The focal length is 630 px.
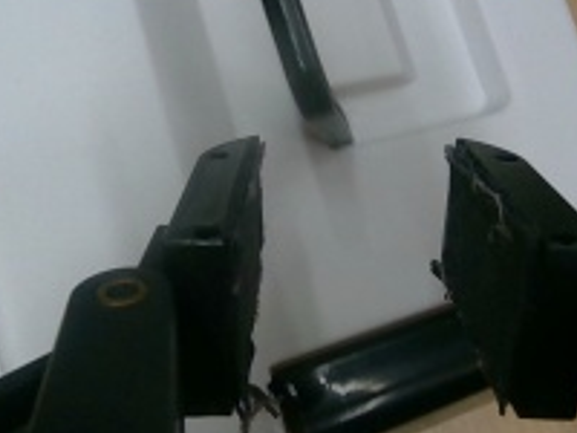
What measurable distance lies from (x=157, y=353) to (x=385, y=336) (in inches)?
3.86

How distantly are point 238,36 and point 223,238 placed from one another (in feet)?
0.309

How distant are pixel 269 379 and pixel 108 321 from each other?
0.084 meters

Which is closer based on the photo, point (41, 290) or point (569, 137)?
point (41, 290)

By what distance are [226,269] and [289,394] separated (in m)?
0.077

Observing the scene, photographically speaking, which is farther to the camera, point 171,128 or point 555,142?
point 555,142

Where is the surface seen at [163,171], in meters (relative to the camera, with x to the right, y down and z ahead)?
(-0.029, -0.011, 0.146)

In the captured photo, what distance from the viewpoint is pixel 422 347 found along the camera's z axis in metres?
0.154

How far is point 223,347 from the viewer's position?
78 mm

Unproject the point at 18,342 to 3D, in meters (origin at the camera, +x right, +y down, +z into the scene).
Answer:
(-0.054, 0.025, 0.128)

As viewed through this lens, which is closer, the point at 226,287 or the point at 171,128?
the point at 226,287

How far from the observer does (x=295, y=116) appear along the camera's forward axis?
157 mm

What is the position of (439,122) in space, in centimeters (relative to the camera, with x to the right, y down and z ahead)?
(4.1, -2.6, 17.0)

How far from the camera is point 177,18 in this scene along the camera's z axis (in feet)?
0.498

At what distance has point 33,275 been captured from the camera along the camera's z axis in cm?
13.4

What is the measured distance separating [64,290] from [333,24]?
9.4 centimetres

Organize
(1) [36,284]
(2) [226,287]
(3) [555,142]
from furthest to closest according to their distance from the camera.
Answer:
(3) [555,142] → (1) [36,284] → (2) [226,287]

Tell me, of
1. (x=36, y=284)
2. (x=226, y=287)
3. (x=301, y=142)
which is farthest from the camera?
(x=301, y=142)

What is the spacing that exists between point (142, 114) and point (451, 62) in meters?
0.088

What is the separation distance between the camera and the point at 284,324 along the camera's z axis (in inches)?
5.80

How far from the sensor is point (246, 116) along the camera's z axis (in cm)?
15.3

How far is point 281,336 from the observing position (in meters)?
0.147

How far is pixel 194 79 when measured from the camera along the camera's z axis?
15.1 centimetres
